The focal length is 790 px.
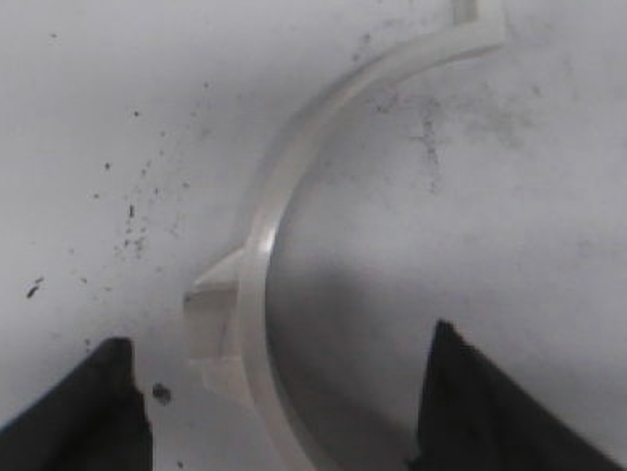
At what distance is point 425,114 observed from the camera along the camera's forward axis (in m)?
0.182

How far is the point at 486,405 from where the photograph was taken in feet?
0.333

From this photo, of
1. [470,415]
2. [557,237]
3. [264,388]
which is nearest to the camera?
[470,415]

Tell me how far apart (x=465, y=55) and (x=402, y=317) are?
0.062m

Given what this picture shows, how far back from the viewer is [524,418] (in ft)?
0.315

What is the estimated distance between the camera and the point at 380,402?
0.186m

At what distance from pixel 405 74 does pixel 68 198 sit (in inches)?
3.25

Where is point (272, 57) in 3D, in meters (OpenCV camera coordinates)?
(-0.009, -0.041, 0.180)

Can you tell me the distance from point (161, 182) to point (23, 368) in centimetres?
5.4

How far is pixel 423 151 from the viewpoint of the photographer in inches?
7.19

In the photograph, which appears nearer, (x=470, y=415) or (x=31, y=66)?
(x=470, y=415)

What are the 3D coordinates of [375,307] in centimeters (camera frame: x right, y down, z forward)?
(1.4, 1.7, 18.5)

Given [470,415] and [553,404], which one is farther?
[553,404]

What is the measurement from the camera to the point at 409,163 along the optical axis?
0.183m

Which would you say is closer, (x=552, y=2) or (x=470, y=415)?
(x=470, y=415)

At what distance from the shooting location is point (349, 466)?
0.615 feet

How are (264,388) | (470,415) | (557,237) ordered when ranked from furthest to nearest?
(557,237) → (264,388) → (470,415)

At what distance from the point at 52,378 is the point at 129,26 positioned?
0.083m

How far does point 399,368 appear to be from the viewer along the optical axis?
0.610 feet

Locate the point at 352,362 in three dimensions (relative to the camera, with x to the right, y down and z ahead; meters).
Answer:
(0.009, 0.030, 0.186)

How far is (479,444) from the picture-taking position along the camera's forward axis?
0.101 m

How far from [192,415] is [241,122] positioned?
0.069 meters

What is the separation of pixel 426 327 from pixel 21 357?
9.4 cm
